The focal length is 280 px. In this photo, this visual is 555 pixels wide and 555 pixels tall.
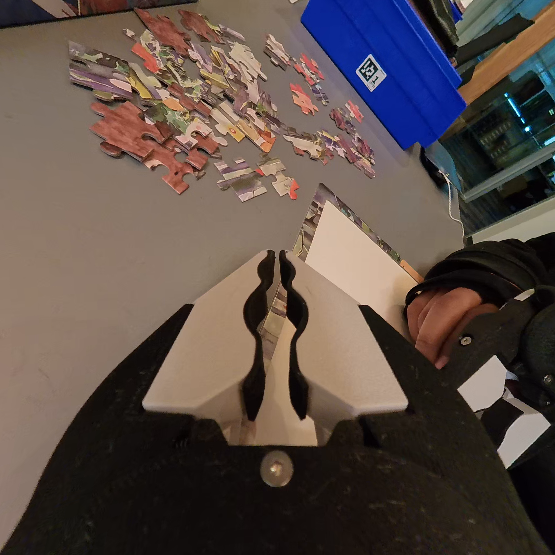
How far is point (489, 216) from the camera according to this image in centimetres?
386.7

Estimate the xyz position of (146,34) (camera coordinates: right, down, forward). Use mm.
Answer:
(-99, -182, 212)

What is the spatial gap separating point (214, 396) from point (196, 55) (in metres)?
0.28

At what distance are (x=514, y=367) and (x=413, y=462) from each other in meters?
0.15

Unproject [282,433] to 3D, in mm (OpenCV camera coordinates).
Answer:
(3, 86, 150)

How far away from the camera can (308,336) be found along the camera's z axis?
8.3 centimetres

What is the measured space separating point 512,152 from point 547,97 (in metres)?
0.87

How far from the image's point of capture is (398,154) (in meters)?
0.46

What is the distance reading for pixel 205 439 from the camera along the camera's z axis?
0.06 m

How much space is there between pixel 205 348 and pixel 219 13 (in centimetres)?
36.8

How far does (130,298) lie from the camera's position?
0.437 ft

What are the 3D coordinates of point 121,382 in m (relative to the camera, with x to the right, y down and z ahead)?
(-0.039, 0.027, 0.069)

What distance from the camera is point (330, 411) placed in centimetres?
6.7

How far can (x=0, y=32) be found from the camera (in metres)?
0.15

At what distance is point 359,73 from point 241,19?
21.3 cm

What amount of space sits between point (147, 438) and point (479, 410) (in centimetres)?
17.9

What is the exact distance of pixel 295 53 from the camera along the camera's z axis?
37.1cm

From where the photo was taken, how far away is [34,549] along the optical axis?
0.04m
